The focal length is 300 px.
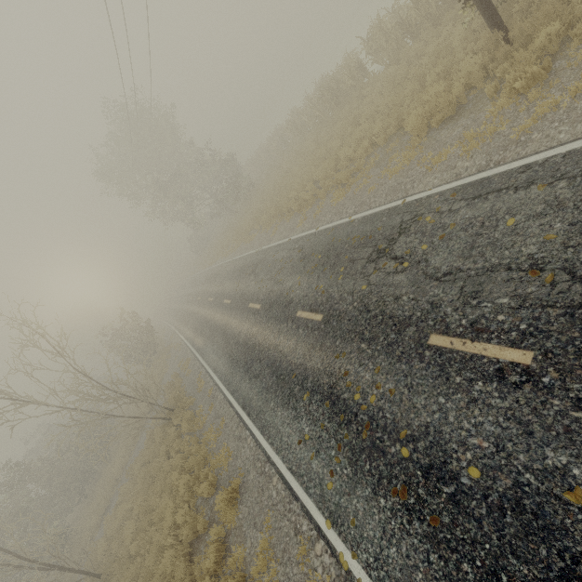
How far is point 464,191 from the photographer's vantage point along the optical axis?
6.22 m

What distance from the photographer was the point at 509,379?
3.79m

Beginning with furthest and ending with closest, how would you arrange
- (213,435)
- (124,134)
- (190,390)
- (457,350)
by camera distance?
(124,134), (190,390), (213,435), (457,350)

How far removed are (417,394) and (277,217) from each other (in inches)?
609

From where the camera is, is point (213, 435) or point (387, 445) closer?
point (387, 445)

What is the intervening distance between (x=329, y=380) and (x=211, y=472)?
6.11 m

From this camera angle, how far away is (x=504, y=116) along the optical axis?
6578 millimetres

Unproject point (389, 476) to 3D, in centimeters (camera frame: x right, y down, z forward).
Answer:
(150, 284, 452)

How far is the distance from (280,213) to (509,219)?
44.5 ft

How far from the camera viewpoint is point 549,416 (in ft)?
10.8

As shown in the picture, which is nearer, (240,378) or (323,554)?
(323,554)

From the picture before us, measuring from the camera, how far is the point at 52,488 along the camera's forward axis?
23.6 metres

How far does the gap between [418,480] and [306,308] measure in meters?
5.65

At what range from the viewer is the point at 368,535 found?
4.39 metres

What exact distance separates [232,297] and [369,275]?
1113 centimetres

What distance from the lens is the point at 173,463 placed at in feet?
39.6

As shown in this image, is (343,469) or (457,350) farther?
(343,469)

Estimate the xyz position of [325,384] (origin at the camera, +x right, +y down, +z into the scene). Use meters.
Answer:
(0.79, 2.12, 6.74)

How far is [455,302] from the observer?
499 centimetres

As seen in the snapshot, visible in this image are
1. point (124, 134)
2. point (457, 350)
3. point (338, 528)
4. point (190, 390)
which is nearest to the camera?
point (457, 350)

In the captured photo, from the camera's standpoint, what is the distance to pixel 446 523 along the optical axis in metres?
3.64

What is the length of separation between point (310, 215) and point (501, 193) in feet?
29.9
